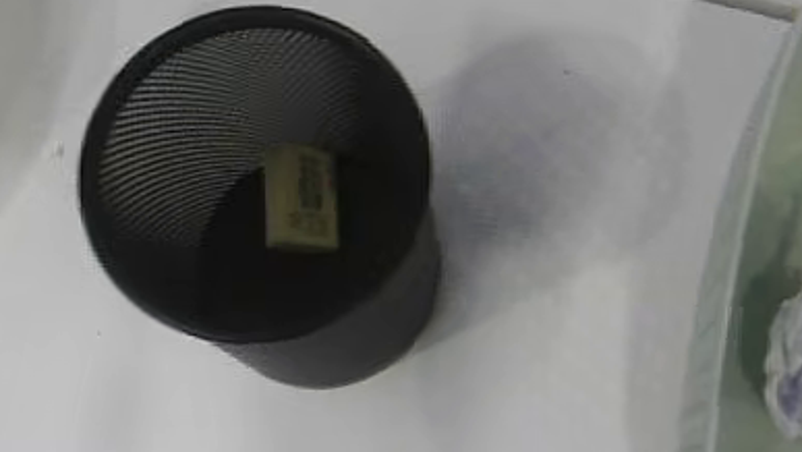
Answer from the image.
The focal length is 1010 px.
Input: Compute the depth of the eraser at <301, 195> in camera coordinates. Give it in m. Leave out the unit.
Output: 0.324
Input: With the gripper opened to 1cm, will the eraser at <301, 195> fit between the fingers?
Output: Nope.
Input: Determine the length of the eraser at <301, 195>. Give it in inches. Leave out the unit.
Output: 1.3
